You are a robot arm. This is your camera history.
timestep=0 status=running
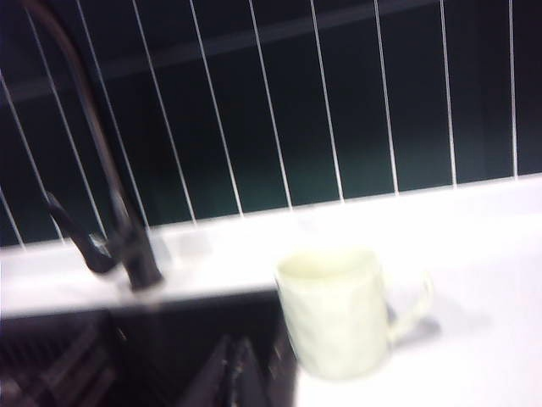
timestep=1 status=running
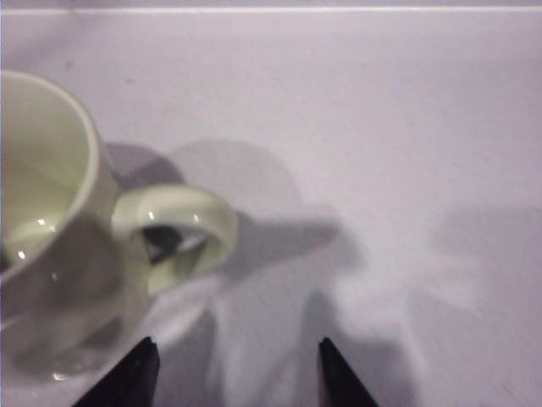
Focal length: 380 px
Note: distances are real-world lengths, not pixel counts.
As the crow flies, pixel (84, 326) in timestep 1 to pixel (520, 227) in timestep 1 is 0.22 m.
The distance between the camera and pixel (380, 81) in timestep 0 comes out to 0.50 m.
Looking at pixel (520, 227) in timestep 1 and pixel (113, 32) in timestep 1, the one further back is pixel (113, 32) in timestep 1.
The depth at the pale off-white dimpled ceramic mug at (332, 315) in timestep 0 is 0.29 m.
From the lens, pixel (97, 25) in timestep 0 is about 0.53 m away.
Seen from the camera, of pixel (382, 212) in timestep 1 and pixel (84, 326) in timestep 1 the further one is pixel (382, 212) in timestep 1.
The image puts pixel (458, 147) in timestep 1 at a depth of 0.24 m.
